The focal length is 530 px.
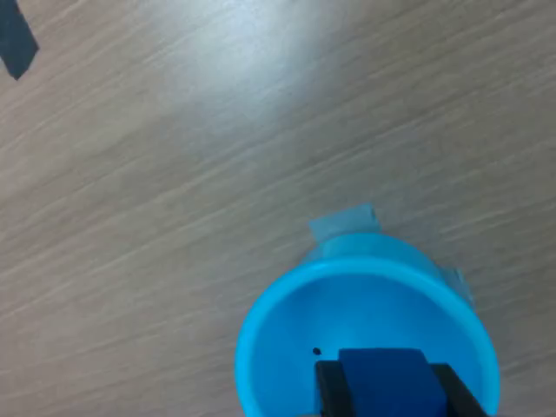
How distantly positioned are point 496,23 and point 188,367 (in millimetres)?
237

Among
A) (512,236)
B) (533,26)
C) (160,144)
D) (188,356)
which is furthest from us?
(188,356)

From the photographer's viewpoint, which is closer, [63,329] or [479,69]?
[479,69]

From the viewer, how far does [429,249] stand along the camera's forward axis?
0.863ft

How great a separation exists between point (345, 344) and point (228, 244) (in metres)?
0.08

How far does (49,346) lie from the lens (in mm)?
321

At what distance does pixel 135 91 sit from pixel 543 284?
223mm

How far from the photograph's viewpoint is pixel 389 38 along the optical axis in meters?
0.25

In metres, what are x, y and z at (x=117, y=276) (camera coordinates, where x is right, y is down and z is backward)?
(-0.090, 0.038, -0.302)

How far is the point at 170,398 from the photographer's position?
12.26 inches

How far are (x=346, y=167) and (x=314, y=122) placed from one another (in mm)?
27

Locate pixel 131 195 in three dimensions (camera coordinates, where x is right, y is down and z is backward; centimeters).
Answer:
(-7.9, -0.8, -29.0)

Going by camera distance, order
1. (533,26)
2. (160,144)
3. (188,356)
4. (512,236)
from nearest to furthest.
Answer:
(533,26) < (512,236) < (160,144) < (188,356)

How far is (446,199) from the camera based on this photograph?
25.7 cm

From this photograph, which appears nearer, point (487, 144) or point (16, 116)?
point (487, 144)

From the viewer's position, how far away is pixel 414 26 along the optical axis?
24.4 cm

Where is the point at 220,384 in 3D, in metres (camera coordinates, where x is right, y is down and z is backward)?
(-0.032, 0.099, -0.303)

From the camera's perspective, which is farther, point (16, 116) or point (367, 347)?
point (16, 116)

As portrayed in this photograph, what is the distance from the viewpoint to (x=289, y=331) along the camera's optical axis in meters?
0.26

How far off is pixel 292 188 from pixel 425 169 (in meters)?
0.07

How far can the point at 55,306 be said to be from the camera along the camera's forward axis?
31.4 centimetres

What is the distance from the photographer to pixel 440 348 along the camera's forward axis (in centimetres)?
24.4
